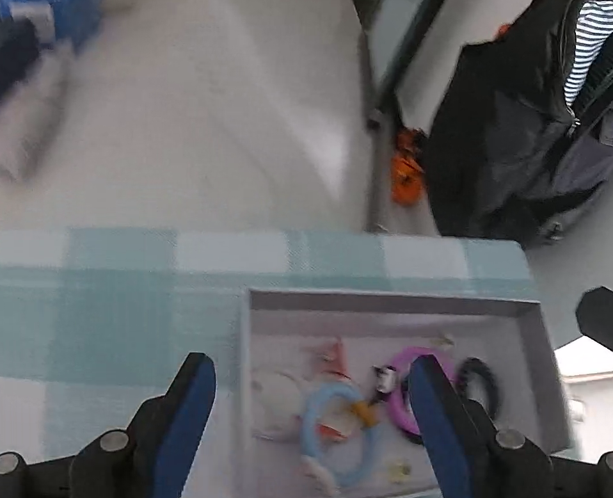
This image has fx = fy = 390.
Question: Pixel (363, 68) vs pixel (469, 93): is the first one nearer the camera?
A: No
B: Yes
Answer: A

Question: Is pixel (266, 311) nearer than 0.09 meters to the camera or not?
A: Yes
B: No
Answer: B

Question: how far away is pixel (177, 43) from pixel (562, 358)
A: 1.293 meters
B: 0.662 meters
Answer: A

